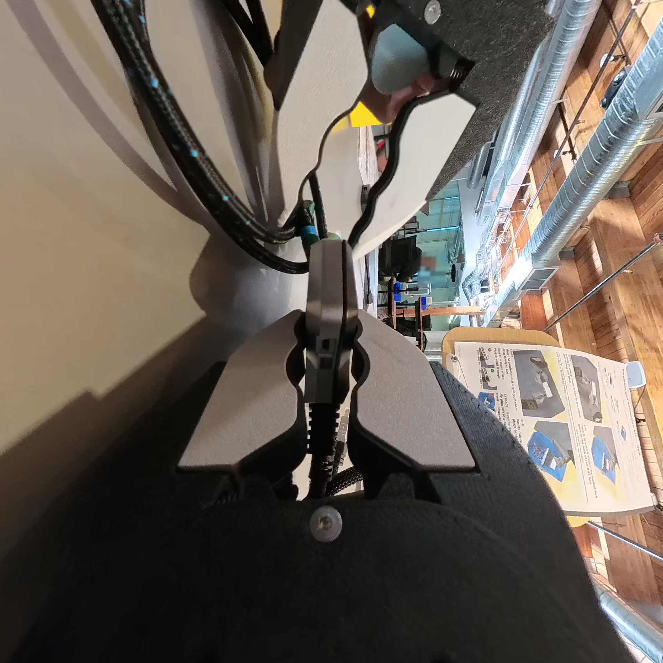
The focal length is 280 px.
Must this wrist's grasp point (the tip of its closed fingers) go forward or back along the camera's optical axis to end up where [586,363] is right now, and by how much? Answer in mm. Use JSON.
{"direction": "forward", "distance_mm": 413}

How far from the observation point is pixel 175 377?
0.326 feet

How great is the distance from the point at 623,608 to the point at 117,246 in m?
4.38

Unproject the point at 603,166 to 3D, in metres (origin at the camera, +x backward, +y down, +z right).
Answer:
(-2.539, -1.502, 2.482)

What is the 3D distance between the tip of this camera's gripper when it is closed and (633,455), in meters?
0.76

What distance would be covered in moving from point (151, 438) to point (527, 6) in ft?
0.61

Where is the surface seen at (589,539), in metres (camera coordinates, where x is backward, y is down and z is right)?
(-3.844, 2.871, 3.563)

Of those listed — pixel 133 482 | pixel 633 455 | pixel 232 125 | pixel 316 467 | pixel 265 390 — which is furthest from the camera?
pixel 633 455

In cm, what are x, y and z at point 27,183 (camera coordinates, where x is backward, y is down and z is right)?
(-6.2, -3.3, -6.7)

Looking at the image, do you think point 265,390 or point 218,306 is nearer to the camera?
point 265,390

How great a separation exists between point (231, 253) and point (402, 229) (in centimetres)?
494.0

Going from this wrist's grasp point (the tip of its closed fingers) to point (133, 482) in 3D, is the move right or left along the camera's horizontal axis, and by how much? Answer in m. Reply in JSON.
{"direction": "left", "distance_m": 0.042}

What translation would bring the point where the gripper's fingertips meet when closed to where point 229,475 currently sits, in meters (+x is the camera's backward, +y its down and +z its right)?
(0.082, 0.041, -0.022)

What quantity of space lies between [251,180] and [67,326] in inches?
4.59

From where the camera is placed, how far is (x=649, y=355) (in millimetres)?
2710

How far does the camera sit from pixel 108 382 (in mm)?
77

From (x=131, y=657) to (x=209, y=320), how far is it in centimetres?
9.7

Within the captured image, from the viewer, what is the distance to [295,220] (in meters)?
0.16

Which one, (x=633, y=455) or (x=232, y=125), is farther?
(x=633, y=455)

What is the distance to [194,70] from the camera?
11.1cm

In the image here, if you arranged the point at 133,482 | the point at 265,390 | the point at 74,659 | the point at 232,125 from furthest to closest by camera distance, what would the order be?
the point at 232,125, the point at 265,390, the point at 133,482, the point at 74,659

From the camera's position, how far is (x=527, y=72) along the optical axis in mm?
4292

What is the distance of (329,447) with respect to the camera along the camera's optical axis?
115 mm

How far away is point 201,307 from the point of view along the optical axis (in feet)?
0.37

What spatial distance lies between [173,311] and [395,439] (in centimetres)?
8.5

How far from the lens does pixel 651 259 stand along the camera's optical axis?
2983 millimetres

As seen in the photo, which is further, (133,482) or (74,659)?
(133,482)
